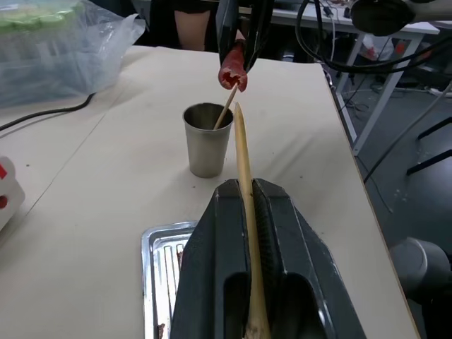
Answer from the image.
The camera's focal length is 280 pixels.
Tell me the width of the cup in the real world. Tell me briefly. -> Probably around 48 millimetres.
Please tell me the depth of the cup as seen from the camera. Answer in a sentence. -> That's 324 millimetres.
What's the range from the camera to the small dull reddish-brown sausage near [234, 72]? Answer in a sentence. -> That's 178 millimetres.
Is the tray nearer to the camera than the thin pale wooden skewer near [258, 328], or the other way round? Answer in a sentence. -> The thin pale wooden skewer is in front.
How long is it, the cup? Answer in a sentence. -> It measures roughly 94 millimetres.
